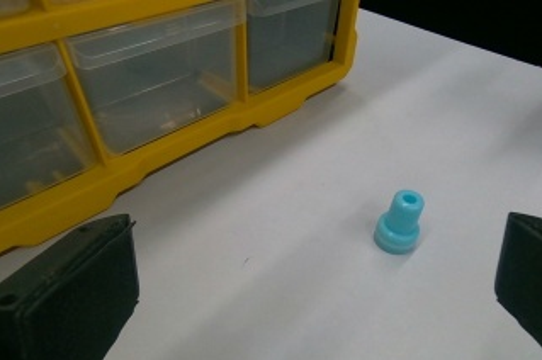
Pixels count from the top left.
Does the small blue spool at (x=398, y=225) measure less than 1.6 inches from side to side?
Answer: yes
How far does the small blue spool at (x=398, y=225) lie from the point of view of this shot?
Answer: 21.9 centimetres
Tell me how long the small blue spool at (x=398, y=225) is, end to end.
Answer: 4.0 centimetres
